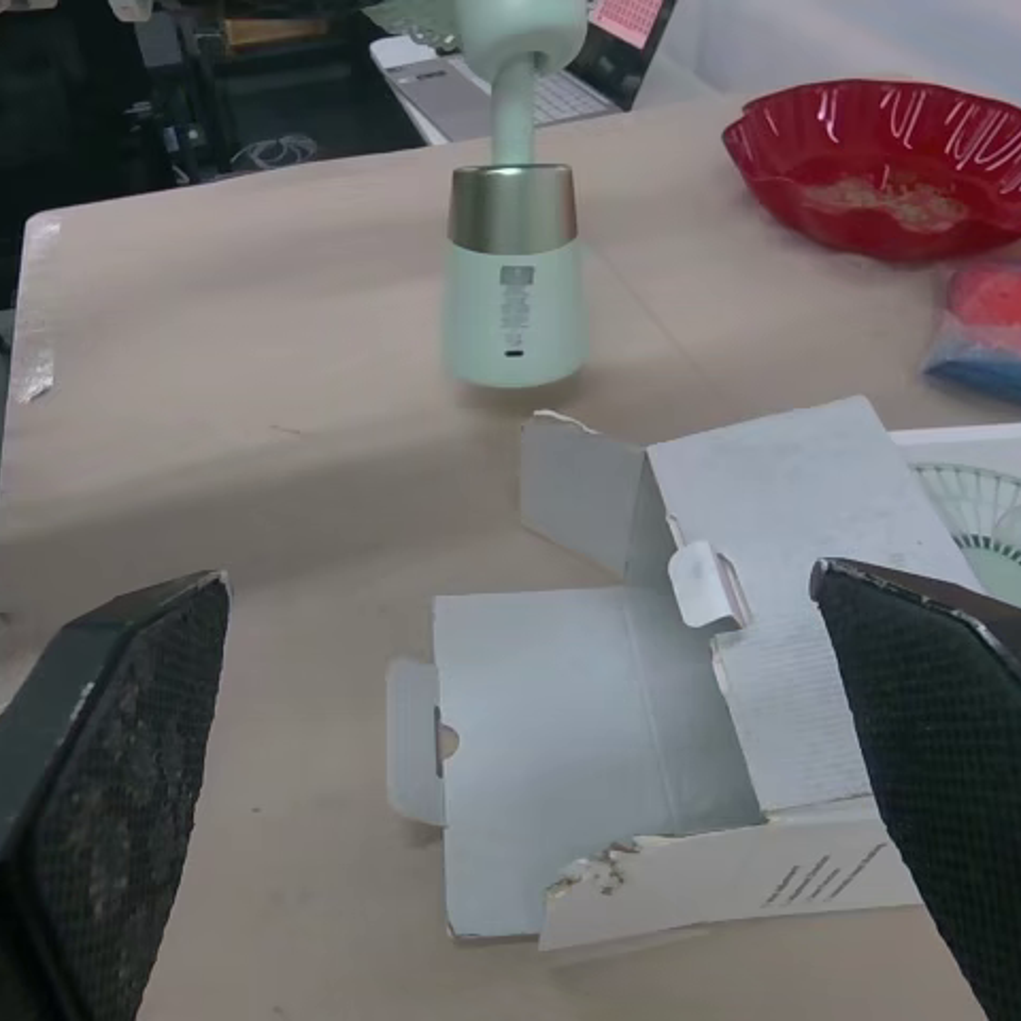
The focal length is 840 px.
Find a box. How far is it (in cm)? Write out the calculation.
Pixel: (654, 775)
Endpoints: (670, 442), (696, 925)
Span in pixels = sqrt((696 - 670)^2 + (925 - 442)^2) = 484 px
Actual span: about 16.3 cm
Depth = focal length * actual span / span in pixels = 840 * 16.3 / 484 = 28.3 cm
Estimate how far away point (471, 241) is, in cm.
39.1
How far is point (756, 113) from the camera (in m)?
0.616
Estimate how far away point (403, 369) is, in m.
0.482
